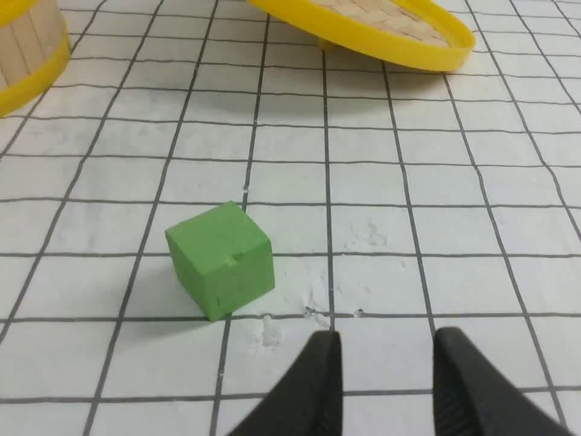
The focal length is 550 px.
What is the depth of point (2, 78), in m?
0.327
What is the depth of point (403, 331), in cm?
24.1
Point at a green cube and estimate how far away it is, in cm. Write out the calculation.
Pixel: (220, 260)
Endpoints: (196, 215), (250, 302)
Size in pixels = sqrt((250 - 196)**2 + (302 - 215)**2) = 102 px
Actual size ~ 4.4 cm
Depth = focal length * actual size / size in pixels = 550 * 4.4 / 102 = 23.7 cm
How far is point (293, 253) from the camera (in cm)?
27.0
